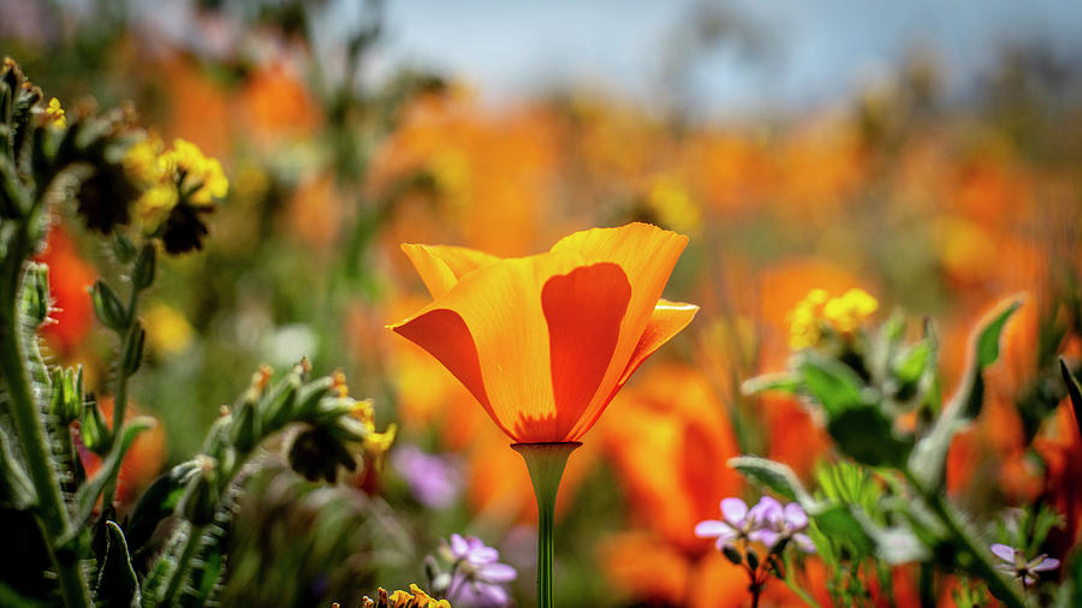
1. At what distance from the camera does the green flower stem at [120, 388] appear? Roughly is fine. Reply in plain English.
Measured from the camera, the green flower stem at [120, 388] is 22 cm away.
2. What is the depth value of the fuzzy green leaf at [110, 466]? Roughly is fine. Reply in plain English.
The z-distance from the camera to the fuzzy green leaf at [110, 466] is 21 cm.
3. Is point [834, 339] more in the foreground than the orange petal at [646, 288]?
no
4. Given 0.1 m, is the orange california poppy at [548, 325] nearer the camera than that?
no
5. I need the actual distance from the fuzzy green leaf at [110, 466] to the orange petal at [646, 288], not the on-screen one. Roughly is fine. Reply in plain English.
In the real scene, the fuzzy green leaf at [110, 466] and the orange petal at [646, 288] are separated by 9 cm, point to point.
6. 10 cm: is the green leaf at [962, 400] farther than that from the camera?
yes
